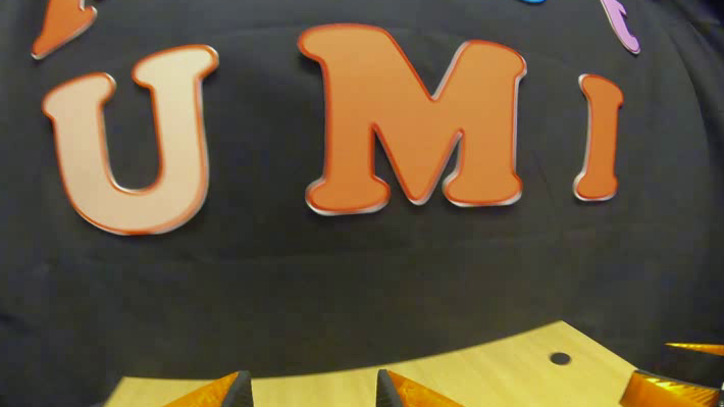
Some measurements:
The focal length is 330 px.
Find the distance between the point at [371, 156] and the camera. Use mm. 344
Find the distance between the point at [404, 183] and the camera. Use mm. 359
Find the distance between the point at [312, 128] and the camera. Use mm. 325
